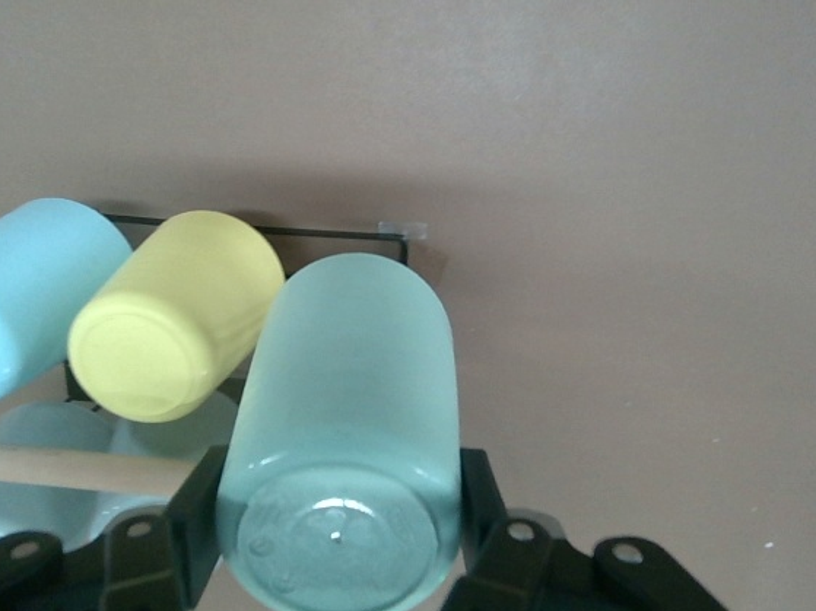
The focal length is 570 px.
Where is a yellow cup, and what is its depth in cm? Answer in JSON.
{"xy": [172, 312], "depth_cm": 20.7}
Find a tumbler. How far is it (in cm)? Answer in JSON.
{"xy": [342, 400], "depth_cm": 13.1}
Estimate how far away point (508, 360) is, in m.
0.380
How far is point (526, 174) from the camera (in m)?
0.346
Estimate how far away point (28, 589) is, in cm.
9.8
